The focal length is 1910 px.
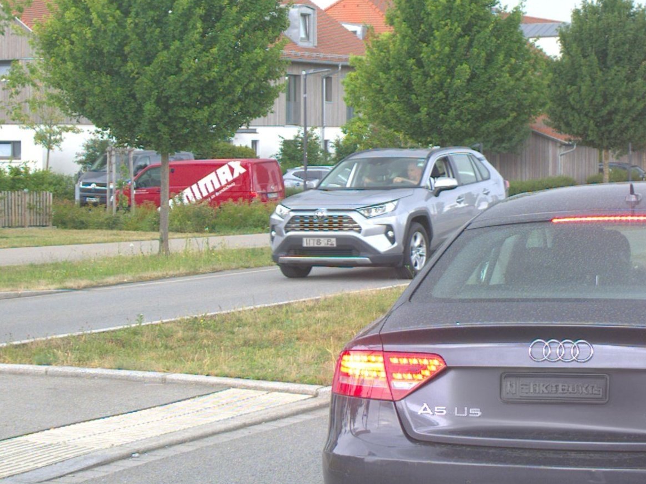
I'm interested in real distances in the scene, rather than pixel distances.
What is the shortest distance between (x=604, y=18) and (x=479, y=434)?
5080 centimetres

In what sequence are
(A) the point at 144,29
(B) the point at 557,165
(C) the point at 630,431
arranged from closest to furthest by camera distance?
1. (C) the point at 630,431
2. (A) the point at 144,29
3. (B) the point at 557,165

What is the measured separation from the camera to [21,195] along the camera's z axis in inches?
1825

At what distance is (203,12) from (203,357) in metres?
19.0

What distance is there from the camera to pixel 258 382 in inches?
491

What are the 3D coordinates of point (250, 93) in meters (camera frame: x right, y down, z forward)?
(-1.25, -2.52, 32.45)

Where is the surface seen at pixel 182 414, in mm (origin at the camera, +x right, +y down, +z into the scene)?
(-848, 1030, 11469)

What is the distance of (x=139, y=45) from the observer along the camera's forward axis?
32350 millimetres

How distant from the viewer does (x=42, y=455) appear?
389 inches

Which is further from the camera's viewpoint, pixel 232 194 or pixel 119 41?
pixel 232 194

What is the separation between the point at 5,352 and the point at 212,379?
2254 mm

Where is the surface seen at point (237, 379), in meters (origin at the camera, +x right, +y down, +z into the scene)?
(-0.56, 0.90, 12.54)

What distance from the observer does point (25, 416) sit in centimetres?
1125

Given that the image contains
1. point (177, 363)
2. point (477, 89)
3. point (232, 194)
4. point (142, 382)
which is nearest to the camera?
point (142, 382)

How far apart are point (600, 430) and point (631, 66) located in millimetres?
49265

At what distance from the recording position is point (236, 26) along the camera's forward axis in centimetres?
3232

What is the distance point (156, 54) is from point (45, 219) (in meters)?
16.0

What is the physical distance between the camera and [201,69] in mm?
31792

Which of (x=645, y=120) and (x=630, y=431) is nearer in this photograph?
(x=630, y=431)

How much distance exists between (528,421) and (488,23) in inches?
1527

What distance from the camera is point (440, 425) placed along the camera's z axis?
5635 mm

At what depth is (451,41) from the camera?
42.9 metres

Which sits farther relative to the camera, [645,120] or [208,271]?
[645,120]
